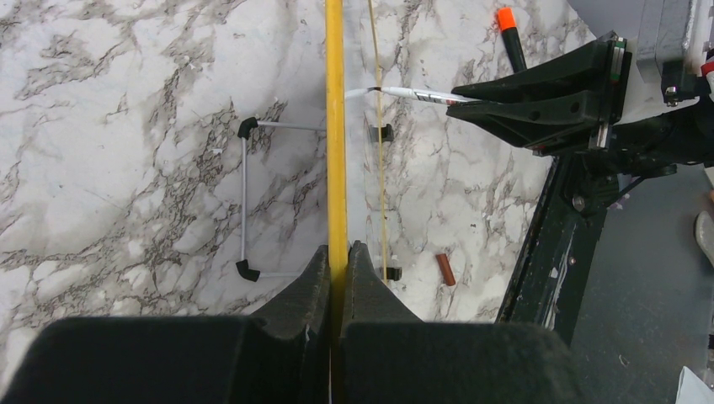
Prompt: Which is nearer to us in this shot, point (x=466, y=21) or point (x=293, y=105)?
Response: Point (x=293, y=105).

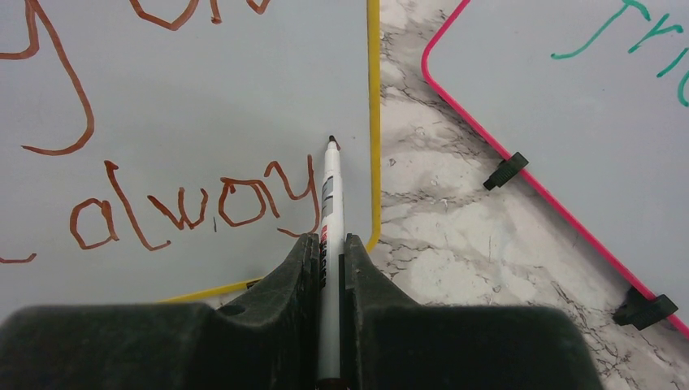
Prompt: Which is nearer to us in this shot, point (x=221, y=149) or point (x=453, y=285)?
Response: Point (x=221, y=149).

